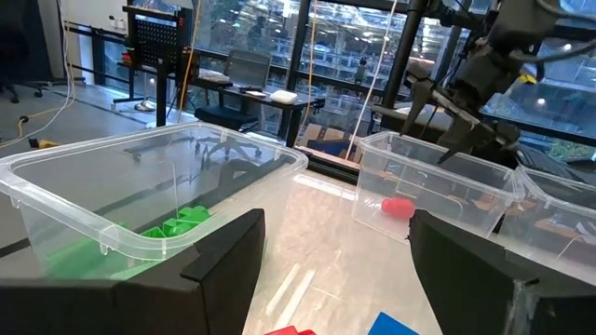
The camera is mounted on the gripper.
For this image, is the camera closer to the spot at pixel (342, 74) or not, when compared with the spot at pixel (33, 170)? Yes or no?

No.

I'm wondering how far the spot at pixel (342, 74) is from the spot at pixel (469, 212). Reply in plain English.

roughly 299.0 centimetres

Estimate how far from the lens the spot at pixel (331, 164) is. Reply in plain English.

It's about 77.9 centimetres away.

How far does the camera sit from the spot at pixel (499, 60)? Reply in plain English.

That's 40.8 centimetres.

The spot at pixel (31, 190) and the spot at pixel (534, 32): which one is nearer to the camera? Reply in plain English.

Looks like the spot at pixel (31, 190).

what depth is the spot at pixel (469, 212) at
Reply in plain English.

Somewhere near 44.8 centimetres.

